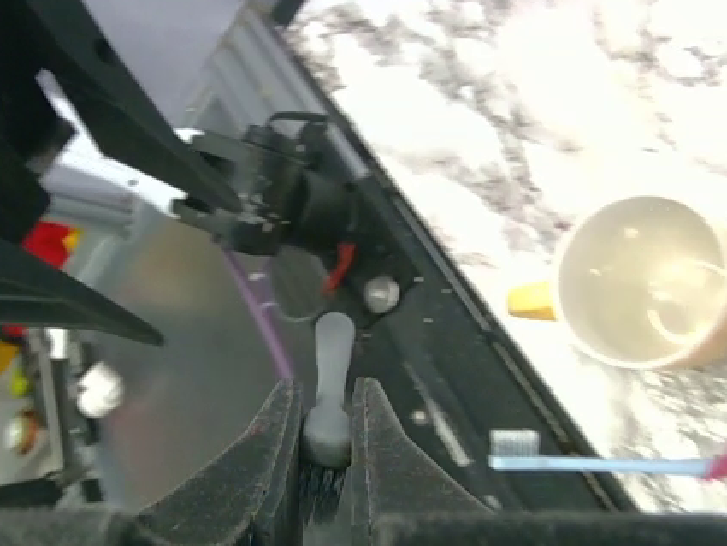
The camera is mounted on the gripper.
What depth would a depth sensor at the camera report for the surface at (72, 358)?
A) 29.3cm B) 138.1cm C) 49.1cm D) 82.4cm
D
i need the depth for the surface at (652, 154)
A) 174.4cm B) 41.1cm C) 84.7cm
B
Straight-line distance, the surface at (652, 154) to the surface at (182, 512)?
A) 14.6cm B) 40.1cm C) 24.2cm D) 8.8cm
B
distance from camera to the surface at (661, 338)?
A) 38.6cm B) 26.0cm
A
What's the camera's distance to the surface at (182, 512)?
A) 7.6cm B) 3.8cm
A
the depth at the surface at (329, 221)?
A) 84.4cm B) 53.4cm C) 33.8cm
B
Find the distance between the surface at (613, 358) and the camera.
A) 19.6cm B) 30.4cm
B
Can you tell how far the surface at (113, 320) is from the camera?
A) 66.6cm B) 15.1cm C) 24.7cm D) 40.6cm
C
